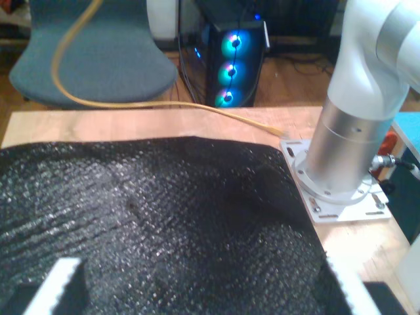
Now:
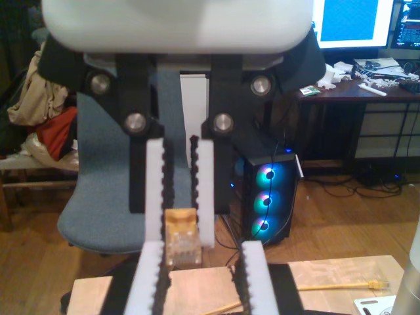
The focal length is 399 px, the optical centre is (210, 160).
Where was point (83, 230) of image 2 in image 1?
[36, 83]
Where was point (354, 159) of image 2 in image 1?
[328, 37]
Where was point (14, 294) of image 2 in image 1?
out of view
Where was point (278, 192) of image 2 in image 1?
[243, 63]
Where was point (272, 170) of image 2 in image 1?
[237, 38]
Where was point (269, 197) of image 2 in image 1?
[234, 67]
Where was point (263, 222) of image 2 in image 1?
[227, 93]
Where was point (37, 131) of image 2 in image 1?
out of view
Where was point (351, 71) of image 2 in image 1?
out of view
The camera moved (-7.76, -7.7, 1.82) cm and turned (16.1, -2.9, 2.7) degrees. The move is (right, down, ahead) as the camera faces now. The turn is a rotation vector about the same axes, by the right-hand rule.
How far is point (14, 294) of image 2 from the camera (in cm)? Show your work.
Same point in image 1: out of view, so can't triangulate
Depth by eye ≈ 169.3 cm
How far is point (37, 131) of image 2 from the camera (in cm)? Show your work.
Same point in image 1: out of view, so can't triangulate
Depth by eye ≈ 183.4 cm
